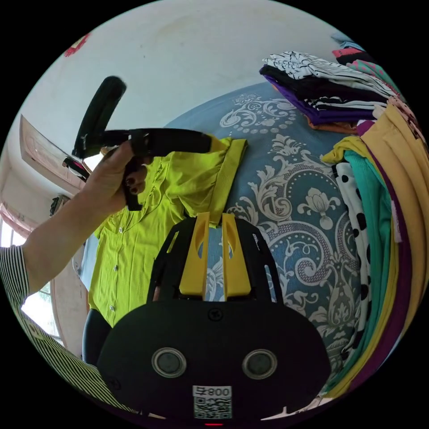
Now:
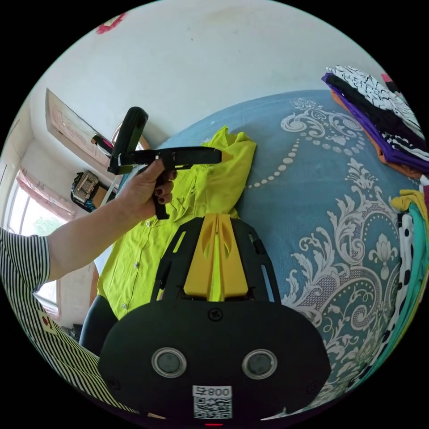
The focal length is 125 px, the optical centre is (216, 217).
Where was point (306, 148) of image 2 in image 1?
[236, 137]
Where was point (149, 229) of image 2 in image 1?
[122, 234]
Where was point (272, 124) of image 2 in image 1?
[212, 124]
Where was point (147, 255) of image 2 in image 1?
[122, 256]
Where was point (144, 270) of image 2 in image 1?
[122, 269]
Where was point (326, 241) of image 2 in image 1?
[249, 206]
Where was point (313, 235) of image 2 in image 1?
[237, 204]
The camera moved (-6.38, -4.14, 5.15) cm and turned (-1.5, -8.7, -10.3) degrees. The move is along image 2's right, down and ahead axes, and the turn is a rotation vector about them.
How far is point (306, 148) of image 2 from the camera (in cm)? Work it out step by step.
Same point in image 1: (236, 137)
Lens distortion: too large to triangulate
Depth ≈ 19.4 cm
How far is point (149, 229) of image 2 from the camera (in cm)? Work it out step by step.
Same point in image 1: (122, 234)
Lens distortion: too large to triangulate
Depth ≈ 35.2 cm
